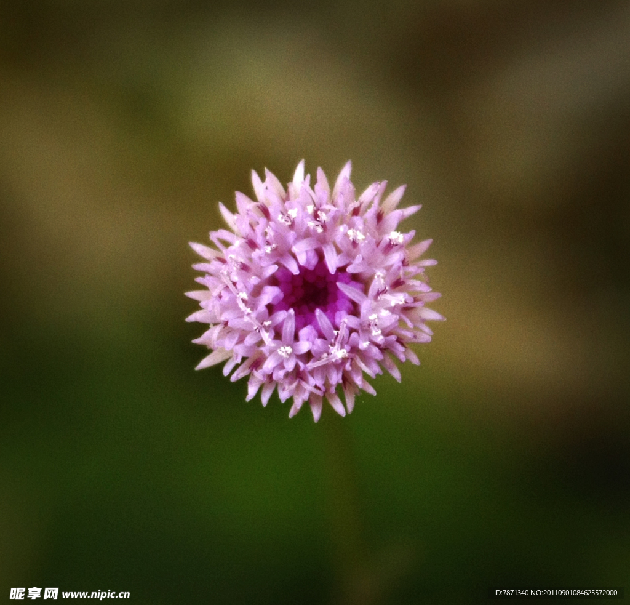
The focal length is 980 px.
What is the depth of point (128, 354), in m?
0.074
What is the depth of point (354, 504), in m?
0.069
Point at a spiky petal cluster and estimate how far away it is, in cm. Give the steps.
Location: (312, 289)
Opposite edges: (197, 368), (418, 208)
Size in pixels = √((418 - 197)² + (368 - 208)²) = 273 px
True size ≈ 1.6 cm
Depth = focal length · true size / size in pixels = 980 · 1.6 / 273 = 5.7 cm
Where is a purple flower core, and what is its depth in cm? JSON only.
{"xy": [313, 293], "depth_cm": 5.8}
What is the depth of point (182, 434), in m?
0.073
